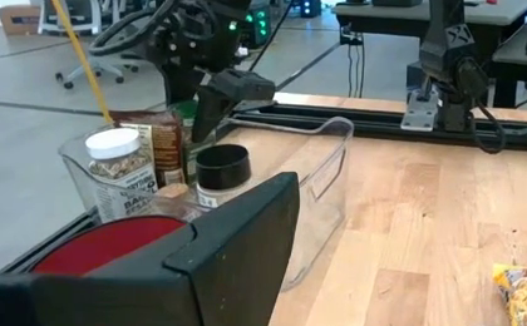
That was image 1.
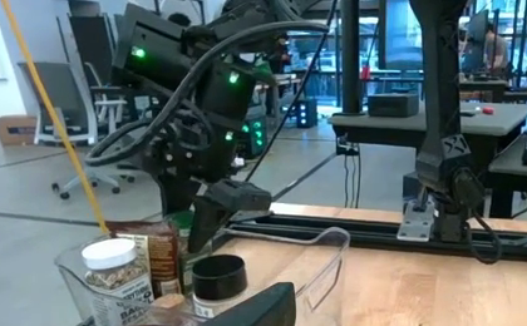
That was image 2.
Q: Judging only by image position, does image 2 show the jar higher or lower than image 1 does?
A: lower
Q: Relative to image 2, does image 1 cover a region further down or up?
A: down
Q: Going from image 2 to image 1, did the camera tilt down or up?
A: down
